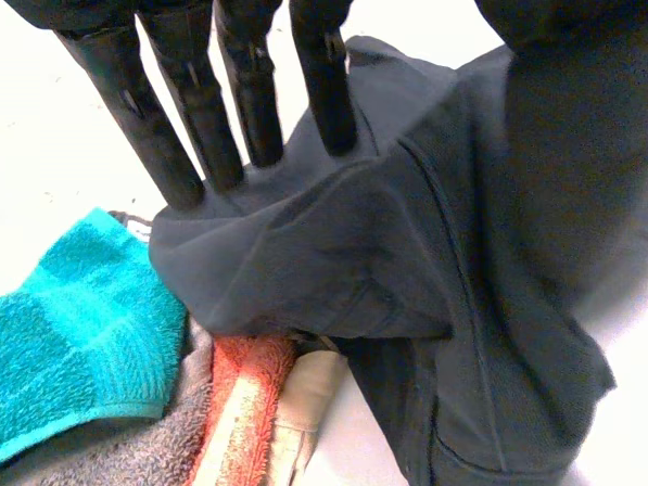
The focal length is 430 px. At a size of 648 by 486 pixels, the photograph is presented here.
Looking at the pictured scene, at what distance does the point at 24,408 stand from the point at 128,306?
0.10 m

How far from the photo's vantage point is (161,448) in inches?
7.59

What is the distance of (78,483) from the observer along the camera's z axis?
0.563ft

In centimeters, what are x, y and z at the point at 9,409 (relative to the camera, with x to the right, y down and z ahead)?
(-13.3, 7.0, 17.6)

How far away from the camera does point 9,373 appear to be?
21.8 cm

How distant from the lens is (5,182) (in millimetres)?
500

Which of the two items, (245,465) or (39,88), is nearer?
(245,465)

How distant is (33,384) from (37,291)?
0.499ft

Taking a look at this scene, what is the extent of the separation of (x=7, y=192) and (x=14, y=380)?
38.6cm

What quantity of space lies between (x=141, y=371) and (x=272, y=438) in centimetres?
7.4

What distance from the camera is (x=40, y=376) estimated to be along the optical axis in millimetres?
194

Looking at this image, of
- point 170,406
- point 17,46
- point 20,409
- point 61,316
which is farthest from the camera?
point 17,46

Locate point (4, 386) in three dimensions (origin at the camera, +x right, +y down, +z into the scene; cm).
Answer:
(-16.2, 7.3, 21.1)

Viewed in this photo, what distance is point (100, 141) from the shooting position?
53.5 cm

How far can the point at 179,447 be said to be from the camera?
19.6 centimetres

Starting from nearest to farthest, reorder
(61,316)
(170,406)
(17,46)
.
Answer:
(170,406) < (61,316) < (17,46)

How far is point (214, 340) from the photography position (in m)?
0.27

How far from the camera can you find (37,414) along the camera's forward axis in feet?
0.57

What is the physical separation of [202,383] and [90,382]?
6.3cm

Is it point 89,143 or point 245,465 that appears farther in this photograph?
point 89,143

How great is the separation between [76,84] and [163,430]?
474 millimetres

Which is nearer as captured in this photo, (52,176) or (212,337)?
(212,337)

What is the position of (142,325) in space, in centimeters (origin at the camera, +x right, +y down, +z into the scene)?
(-10.3, 4.7, 23.9)
